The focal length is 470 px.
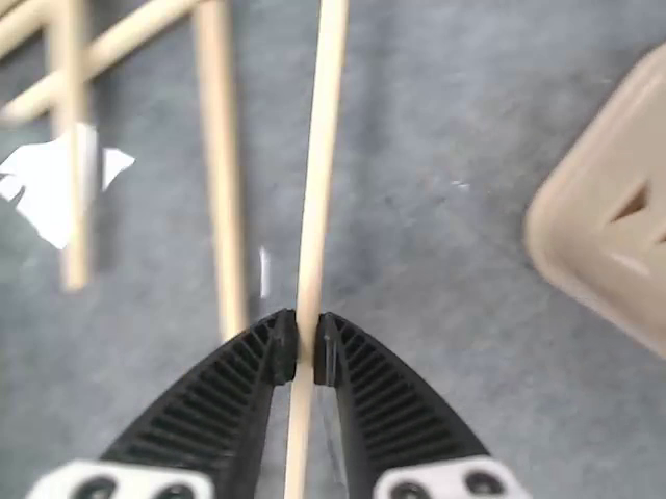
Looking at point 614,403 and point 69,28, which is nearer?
point 69,28

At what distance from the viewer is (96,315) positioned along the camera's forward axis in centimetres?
13.9

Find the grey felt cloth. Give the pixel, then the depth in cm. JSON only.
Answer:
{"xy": [437, 156], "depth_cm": 12.8}

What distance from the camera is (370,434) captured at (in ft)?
0.29

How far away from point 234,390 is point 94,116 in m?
0.08

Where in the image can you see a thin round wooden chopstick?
[319, 187]

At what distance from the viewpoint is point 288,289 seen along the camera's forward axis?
138mm

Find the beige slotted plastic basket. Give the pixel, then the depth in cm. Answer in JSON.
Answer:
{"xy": [609, 234], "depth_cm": 10.2}

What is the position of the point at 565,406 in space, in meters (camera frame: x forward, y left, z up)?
(0.153, -0.072, -0.051)

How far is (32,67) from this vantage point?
0.388ft

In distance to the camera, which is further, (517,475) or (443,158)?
(517,475)

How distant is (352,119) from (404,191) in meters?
0.02

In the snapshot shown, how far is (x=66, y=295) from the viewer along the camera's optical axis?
0.448ft

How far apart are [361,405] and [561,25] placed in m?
0.10

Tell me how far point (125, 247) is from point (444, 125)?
0.10 m

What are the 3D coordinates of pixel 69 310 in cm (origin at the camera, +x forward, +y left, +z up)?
(13.8, 8.0, -1.8)

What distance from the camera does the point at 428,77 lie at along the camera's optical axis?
12.2 cm

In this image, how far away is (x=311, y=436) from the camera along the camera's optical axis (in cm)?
15.3

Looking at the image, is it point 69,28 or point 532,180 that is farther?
point 532,180

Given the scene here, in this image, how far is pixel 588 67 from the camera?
122mm
